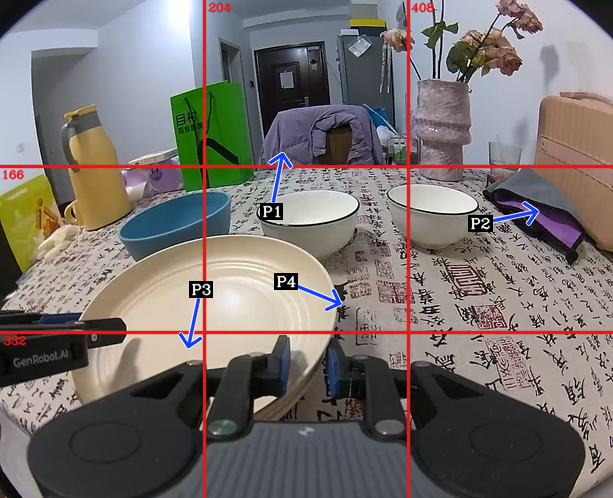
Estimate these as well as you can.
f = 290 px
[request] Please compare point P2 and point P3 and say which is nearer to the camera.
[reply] point P3
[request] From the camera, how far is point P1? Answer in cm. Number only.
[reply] 127.4
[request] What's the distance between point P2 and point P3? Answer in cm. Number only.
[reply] 49.3
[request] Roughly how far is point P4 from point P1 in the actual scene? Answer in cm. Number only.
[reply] 118.7
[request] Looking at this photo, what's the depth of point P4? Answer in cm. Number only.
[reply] 26.9
